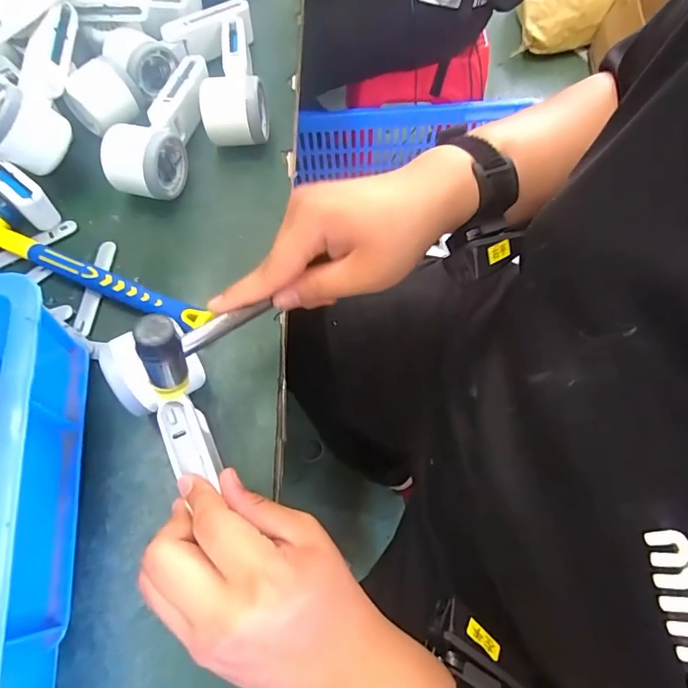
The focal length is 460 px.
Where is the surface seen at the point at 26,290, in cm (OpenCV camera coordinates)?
(-20.1, -3.4, 28.9)

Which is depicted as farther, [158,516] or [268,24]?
[268,24]

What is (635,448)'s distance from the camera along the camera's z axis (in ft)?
0.72

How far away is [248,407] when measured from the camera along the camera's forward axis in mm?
352

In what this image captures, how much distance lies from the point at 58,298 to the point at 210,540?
0.899ft

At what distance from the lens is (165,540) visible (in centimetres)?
24.7

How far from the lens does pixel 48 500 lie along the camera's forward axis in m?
0.31

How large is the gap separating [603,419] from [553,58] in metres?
1.75

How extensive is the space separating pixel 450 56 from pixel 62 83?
0.78 metres

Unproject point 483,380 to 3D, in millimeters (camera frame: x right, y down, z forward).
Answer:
(115, 30, 378)

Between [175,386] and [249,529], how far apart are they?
0.321 feet

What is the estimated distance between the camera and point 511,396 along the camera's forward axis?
1.113ft

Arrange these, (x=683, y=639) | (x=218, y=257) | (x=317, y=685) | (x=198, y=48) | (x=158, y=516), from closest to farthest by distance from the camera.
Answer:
1. (x=683, y=639)
2. (x=317, y=685)
3. (x=158, y=516)
4. (x=218, y=257)
5. (x=198, y=48)

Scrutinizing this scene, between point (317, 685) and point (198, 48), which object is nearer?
point (317, 685)

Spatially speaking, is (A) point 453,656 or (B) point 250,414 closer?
(A) point 453,656

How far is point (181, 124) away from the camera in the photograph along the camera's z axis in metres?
0.44

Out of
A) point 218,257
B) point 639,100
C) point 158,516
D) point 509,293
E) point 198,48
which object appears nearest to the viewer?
point 639,100

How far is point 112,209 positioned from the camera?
434 millimetres

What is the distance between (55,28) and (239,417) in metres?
0.40

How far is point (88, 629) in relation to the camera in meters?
0.29

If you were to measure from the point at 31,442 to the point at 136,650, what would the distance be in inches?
5.91

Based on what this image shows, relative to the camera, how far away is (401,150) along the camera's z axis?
1056 millimetres

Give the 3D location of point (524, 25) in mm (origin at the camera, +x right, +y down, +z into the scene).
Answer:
(629, -1110, 1588)
